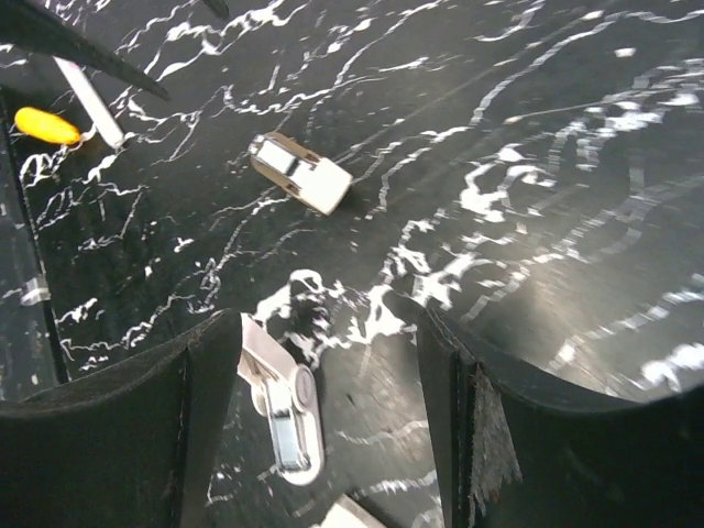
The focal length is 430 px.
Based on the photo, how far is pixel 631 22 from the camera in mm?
217

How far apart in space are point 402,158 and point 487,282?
0.085 m

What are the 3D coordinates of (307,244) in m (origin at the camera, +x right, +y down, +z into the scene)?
(-0.028, -0.014, 0.265)

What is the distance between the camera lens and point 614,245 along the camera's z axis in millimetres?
210

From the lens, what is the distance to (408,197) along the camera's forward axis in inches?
9.72

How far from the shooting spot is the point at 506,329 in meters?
0.222

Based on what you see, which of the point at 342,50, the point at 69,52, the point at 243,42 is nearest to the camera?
the point at 69,52

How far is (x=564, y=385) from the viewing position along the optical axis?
81 millimetres

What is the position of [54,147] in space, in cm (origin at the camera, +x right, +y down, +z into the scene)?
(-24.5, -9.9, 35.1)

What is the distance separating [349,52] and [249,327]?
18.1cm

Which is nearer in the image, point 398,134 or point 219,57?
point 398,134

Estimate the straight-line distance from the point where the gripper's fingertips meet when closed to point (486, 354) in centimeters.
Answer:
6.4

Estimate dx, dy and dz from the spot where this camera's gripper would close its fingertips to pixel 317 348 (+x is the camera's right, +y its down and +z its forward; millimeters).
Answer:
(-13, 31, 107)

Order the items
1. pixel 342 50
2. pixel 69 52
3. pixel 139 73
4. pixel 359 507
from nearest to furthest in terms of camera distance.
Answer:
pixel 69 52, pixel 139 73, pixel 359 507, pixel 342 50

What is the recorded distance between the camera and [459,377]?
99 mm

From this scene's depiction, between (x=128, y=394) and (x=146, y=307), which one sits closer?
(x=128, y=394)

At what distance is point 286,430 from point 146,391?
0.575 ft

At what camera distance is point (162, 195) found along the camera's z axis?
308mm

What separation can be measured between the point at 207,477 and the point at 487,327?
159 millimetres

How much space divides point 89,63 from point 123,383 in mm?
172

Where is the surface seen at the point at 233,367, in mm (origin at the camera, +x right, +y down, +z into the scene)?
(-38, 32, 140)

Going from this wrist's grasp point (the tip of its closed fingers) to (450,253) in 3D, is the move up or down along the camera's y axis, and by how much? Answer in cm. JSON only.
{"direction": "up", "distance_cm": 2.5}

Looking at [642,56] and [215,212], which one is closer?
[642,56]

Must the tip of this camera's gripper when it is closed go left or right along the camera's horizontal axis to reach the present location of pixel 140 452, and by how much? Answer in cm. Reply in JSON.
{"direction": "left", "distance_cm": 2.8}

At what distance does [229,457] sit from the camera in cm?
26.9

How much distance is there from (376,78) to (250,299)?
0.157 metres

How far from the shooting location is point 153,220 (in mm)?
308
